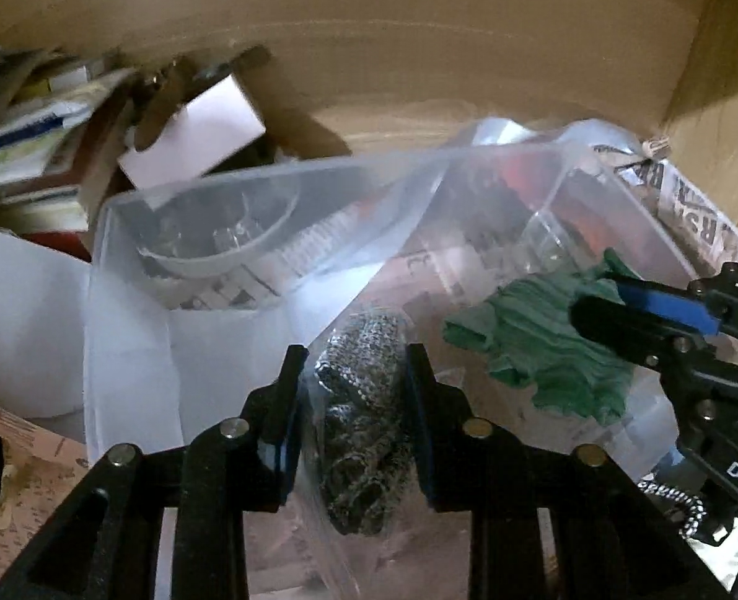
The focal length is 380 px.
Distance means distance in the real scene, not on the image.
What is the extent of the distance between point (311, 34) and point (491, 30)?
0.421 ft

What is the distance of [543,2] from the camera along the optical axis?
193mm

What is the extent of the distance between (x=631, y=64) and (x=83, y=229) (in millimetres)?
441

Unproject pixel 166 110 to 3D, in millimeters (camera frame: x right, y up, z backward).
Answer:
(-90, 82, -136)

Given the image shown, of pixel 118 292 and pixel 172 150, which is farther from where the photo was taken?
pixel 172 150

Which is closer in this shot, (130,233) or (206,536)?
(206,536)

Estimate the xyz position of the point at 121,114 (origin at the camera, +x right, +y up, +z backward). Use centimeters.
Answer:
(-12.1, 8.7, -14.0)

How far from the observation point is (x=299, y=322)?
19.1cm

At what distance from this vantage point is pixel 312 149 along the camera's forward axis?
0.26m

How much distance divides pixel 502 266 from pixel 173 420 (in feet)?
0.67

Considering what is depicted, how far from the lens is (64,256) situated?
0.13 meters

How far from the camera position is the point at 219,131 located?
156 mm

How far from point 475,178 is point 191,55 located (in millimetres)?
184

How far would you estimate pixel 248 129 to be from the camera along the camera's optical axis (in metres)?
0.16

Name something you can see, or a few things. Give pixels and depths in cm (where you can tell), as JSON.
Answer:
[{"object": "green cloth", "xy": [540, 344], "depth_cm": 14.0}, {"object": "clear plastic bin", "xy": [124, 331]}, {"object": "plastic bag", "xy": [391, 232], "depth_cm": 21.4}, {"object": "white box", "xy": [199, 133], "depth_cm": 15.3}, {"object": "small bowl", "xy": [224, 232], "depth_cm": 17.6}, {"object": "grey speckled knit sock", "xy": [363, 437], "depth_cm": 8.9}]

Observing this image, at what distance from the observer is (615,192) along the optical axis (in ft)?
0.58

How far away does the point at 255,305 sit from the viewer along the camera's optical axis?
19.2 centimetres

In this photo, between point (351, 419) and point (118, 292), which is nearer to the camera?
point (351, 419)
